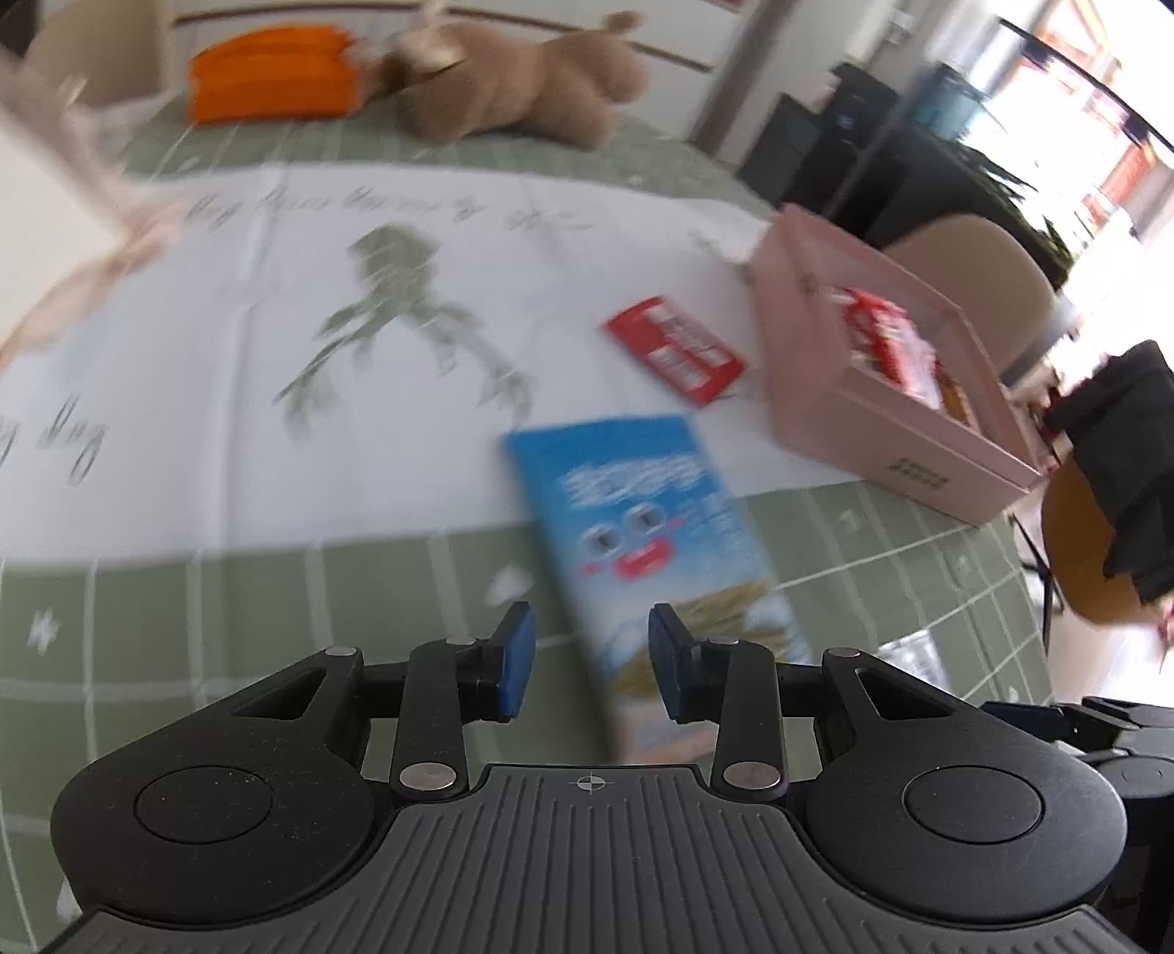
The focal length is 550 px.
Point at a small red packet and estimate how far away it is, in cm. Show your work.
Location: (672, 348)
Endpoints: (627, 308), (726, 390)
Apparent size = √((726 - 627)² + (390 - 308)²) = 129 px
Physical size ≈ 7.5 cm
Depth = focal length · physical size / apparent size = 550 · 7.5 / 129 = 32.0 cm
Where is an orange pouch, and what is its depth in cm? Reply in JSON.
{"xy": [271, 70], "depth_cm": 29.7}
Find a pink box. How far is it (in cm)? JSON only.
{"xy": [902, 434], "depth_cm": 27.8}
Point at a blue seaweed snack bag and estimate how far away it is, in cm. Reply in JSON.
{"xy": [646, 529], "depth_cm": 21.9}
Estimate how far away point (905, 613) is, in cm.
26.4
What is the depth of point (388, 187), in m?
0.32
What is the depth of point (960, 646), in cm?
26.6
